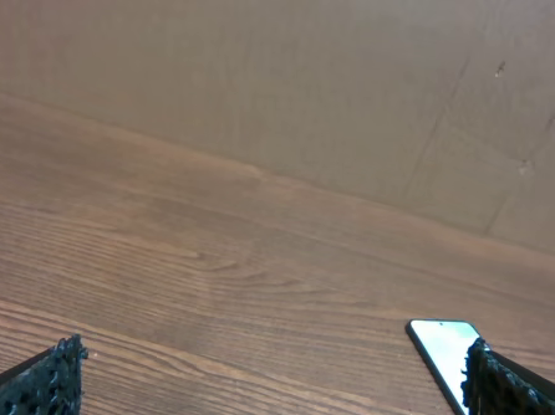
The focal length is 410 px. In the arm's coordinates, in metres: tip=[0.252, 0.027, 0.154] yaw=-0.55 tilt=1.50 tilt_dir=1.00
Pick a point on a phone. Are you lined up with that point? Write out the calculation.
Phone: at (443, 337)
Spot straight below the gripper: below the image
Gap right in the image: about 0.209 m
Gap up in the image: about 0.209 m
Image right, in the arm's axes = (cos(yaw), sin(yaw)) = (cos(-0.55), sin(-0.55)) = (0.853, -0.523)
Image up, in the arm's axes = (-sin(yaw), cos(yaw)) = (0.523, 0.853)
Move = gap right * image right + gap up * image up = 0.209 * (0.853, -0.523) + 0.209 * (0.523, 0.853) = (0.288, 0.069) m
New position = tip + move = (0.252, 0.027) + (0.288, 0.069) = (0.540, 0.096) m
Length of the move = sqrt(0.288^2 + 0.069^2) = 0.296 m
Lined up (within 0.02 m)? 0.296 >= 0.02, so no
